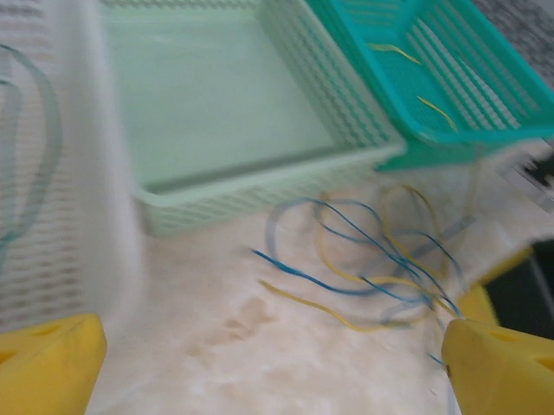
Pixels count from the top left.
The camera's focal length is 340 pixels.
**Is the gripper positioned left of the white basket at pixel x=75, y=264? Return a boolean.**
false

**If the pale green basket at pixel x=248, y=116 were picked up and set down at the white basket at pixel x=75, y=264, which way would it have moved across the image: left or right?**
left

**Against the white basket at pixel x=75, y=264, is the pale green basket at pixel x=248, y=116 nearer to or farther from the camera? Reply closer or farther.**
farther

